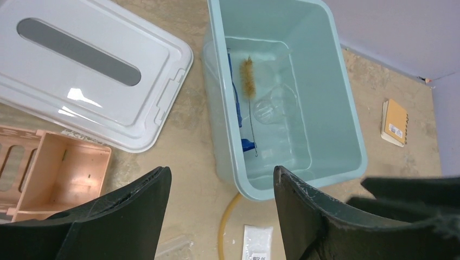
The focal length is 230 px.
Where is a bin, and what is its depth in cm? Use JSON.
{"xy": [280, 32], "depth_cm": 43.1}
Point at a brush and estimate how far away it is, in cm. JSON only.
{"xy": [246, 71], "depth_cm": 44.4}
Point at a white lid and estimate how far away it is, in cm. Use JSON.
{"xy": [95, 67], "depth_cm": 34.6}
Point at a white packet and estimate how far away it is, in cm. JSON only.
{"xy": [257, 235], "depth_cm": 40.8}
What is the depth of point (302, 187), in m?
0.10
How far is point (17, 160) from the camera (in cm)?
30.0
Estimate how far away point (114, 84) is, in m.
0.35
